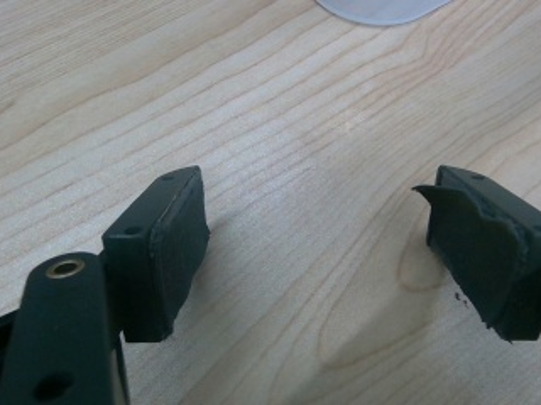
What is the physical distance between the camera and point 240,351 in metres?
0.101

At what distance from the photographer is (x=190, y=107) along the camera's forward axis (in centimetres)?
13.3

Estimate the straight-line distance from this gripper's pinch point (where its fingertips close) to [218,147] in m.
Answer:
0.043

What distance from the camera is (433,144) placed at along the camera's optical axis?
4.84 inches

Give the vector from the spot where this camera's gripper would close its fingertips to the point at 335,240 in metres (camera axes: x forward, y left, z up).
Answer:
(0.001, -0.003, -0.010)

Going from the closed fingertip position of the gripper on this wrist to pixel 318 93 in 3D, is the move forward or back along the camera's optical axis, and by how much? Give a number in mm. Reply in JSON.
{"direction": "forward", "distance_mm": 22}

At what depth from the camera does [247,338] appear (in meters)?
0.102

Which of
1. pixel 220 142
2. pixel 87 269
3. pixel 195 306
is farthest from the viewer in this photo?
pixel 220 142

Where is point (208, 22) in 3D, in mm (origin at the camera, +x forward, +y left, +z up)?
(149, 25, 73)

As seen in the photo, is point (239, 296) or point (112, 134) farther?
point (112, 134)

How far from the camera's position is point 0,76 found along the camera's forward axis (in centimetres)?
14.3

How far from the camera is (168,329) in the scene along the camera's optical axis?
7.7cm

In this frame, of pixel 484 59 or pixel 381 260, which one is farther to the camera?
pixel 484 59

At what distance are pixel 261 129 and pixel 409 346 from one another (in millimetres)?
83

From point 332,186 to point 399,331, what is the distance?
4.8 cm

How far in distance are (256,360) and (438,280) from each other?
0.188ft

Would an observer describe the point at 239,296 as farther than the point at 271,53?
No

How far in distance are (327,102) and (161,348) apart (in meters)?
0.096

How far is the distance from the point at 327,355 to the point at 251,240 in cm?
3.9

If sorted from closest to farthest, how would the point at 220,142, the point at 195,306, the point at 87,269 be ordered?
the point at 87,269, the point at 195,306, the point at 220,142

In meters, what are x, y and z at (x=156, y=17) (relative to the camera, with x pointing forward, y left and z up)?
(0.152, 0.046, 0.075)

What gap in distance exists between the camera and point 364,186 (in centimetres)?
11.8

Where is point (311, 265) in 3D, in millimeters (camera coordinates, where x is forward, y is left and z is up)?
(109, -12, -19)

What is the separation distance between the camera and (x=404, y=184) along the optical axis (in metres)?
0.118

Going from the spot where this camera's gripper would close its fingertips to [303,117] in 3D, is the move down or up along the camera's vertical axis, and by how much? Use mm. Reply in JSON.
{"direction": "up", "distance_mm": 32}

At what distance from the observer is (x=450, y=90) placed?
0.131 meters

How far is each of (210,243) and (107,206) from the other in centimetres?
3.6
